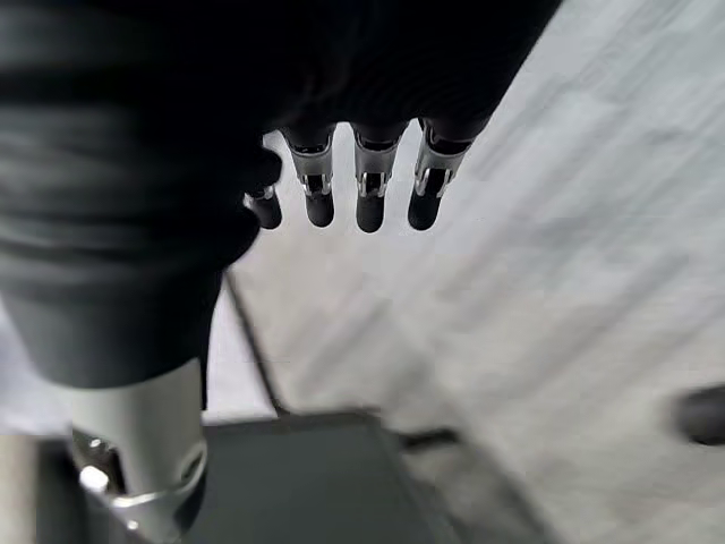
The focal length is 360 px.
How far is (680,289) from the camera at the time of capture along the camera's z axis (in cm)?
48.4

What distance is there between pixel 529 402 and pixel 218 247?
2.156 ft

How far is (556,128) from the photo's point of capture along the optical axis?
0.626 m

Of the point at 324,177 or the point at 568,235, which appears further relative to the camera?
the point at 568,235

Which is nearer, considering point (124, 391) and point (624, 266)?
point (124, 391)

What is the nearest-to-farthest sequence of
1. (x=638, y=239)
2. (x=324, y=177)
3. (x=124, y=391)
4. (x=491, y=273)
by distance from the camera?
(x=124, y=391) → (x=324, y=177) → (x=638, y=239) → (x=491, y=273)

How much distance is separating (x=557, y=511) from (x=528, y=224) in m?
0.460

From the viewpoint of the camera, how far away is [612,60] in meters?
0.578

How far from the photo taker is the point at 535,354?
59.9 centimetres

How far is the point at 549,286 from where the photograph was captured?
59.9 centimetres

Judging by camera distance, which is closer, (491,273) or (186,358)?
(186,358)

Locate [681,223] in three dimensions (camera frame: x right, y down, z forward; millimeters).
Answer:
(463, -88, 494)

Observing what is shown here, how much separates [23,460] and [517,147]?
0.781 meters

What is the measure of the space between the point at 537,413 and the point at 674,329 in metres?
0.222

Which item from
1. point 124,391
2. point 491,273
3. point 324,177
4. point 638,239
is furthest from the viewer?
point 491,273

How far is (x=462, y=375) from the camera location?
26.94 inches

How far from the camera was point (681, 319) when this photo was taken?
1.567 ft

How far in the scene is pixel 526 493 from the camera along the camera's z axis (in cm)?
57.9

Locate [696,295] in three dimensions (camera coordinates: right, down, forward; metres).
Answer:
(0.462, 0.010, 0.472)

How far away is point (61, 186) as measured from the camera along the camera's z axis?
0.045 meters

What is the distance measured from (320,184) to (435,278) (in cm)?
62.9

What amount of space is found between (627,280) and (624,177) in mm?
160

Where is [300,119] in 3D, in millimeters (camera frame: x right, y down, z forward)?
(-9, -34, 73)
